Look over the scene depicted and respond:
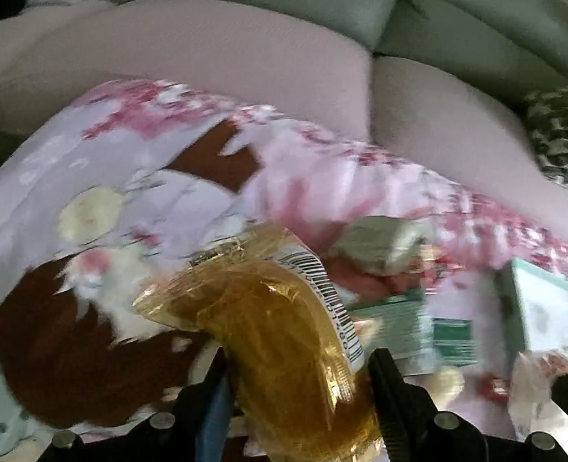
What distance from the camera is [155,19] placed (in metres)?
0.624

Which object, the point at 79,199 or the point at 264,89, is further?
the point at 264,89

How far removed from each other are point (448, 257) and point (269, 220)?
0.163 meters

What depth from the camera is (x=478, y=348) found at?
26.9 centimetres

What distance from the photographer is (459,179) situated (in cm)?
46.5

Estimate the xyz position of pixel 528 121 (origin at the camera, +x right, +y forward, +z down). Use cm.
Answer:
(59.2, 64.8, -29.1)

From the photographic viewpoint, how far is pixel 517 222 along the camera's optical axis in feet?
1.377

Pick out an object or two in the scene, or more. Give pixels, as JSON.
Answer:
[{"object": "yellow packet", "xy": [285, 360]}]

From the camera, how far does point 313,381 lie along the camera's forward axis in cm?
9.7

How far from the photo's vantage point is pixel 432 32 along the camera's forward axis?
78.3 centimetres

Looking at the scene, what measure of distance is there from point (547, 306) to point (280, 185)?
0.361 meters

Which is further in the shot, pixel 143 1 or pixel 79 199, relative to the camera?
pixel 143 1

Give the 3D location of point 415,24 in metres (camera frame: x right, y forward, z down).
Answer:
(0.360, 0.789, -0.603)

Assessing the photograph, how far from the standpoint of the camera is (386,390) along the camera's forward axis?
0.284 ft

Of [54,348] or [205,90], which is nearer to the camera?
[54,348]

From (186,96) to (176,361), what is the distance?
1.107 feet

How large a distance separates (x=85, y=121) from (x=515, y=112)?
1024 millimetres

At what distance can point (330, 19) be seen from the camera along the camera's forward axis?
81.7 cm
